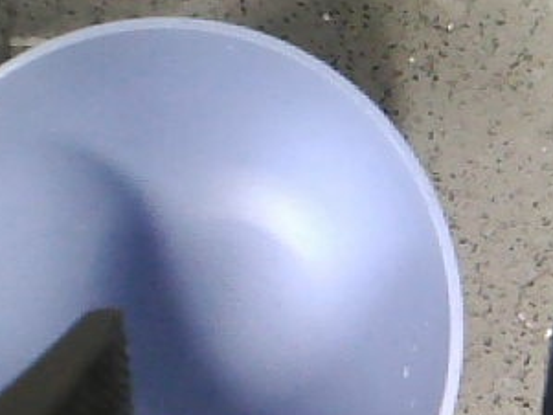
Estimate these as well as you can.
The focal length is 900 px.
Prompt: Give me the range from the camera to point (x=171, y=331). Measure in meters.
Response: Maybe 0.280 meters.

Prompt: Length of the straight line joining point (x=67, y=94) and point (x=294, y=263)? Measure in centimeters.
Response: It comes to 8.4 centimeters.

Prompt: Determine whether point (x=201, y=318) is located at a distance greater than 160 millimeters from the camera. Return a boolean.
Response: true

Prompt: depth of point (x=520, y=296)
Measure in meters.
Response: 0.275 meters, roughly.

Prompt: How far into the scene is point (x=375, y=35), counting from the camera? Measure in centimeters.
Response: 29.6 centimeters.

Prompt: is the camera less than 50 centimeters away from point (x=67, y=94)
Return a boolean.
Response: true

